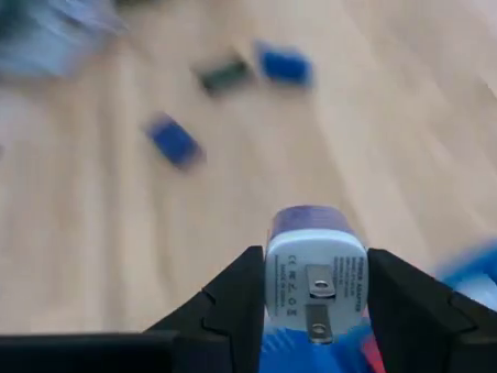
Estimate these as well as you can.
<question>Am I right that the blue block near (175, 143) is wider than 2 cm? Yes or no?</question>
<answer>Yes</answer>
